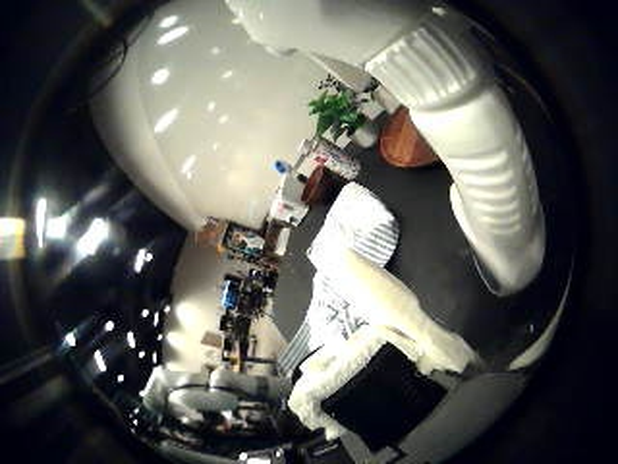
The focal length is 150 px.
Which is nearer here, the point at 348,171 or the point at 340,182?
the point at 348,171

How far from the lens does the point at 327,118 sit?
1.244 ft

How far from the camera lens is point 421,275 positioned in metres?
0.183

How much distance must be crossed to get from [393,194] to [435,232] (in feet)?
0.466

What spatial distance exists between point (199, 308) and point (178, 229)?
3134mm

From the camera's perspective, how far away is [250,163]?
1.024m

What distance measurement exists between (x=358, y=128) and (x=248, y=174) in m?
1.044

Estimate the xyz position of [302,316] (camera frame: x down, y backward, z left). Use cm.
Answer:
(30.1, -45.5, 1.5)

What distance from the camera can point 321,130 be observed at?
0.396m

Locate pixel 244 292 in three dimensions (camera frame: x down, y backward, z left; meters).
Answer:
(1.972, -4.049, 1.916)

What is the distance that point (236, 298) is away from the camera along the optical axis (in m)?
4.202

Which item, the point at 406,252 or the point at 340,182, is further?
the point at 340,182

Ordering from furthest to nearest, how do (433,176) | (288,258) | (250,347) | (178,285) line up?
(178,285) → (250,347) → (288,258) → (433,176)

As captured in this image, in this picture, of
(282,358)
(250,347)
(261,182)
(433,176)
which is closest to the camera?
(433,176)

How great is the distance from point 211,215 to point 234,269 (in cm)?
374.6

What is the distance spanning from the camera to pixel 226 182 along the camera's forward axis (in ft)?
4.314

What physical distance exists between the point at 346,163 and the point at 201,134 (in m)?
1.071

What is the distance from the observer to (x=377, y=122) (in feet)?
1.409

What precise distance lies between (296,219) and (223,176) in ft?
3.164

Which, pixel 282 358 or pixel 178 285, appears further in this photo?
pixel 178 285

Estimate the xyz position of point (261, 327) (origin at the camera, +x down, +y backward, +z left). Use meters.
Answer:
(2.711, -3.409, 1.229)

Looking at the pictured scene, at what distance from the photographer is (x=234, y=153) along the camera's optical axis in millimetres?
946

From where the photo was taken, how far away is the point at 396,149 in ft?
0.876
